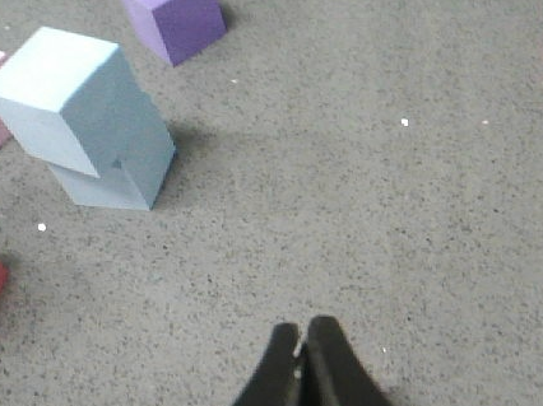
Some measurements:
**How far back from the lens is the spot at (358, 144)? Answer in a sentence.**
The spot at (358, 144) has a depth from the camera of 46.1 centimetres.

**how far is the spot at (349, 402) from the spot at (356, 189) in real life
Answer in a sentence.**
As the crow flies, the spot at (356, 189) to the spot at (349, 402) is 36.0 centimetres.

**what depth is the spot at (356, 189) at
Tell me briefly.**
The camera depth at the spot at (356, 189) is 43.8 centimetres.

**Give the 3D distance separating the spot at (112, 36) and the spot at (103, 178). Answer in a sentence.**
The actual distance between the spot at (112, 36) and the spot at (103, 178) is close to 20.8 centimetres.

**Checking: how far is the spot at (75, 163) from my camera right now? Answer in a sentence.**
The spot at (75, 163) lies at roughly 39.9 centimetres from the camera.

**How much farther into the scene does the spot at (112, 36) lie than the spot at (103, 178)? Answer in a sentence.**
The additional distance from the camera to the spot at (112, 36), beyond the spot at (103, 178), is 15.3 centimetres.

**Is the spot at (349, 402) further away from the camera than the spot at (218, 124)?**
nope

